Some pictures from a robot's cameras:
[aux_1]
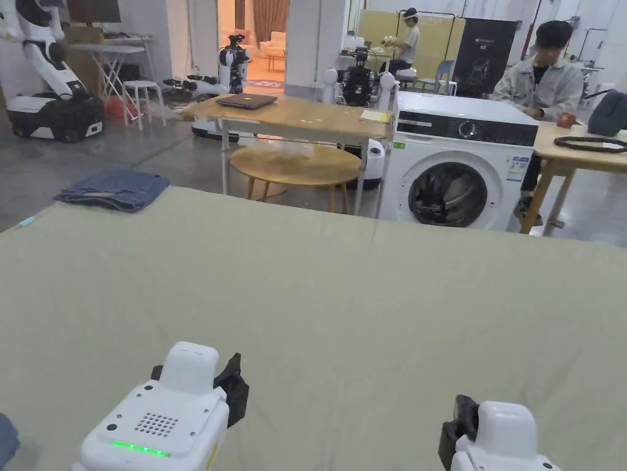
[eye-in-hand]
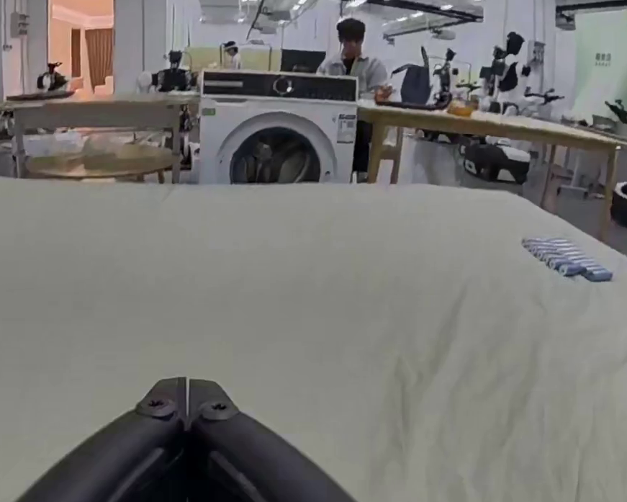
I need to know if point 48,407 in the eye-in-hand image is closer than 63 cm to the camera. yes
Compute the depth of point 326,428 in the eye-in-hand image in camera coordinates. about 33.8 cm
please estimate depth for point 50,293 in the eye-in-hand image about 43.4 cm
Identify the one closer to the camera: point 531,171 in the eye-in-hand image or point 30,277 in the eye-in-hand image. point 30,277 in the eye-in-hand image
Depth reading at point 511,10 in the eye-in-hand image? about 554.5 cm
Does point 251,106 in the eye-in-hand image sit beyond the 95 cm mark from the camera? yes
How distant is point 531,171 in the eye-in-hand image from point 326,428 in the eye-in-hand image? about 491.4 cm
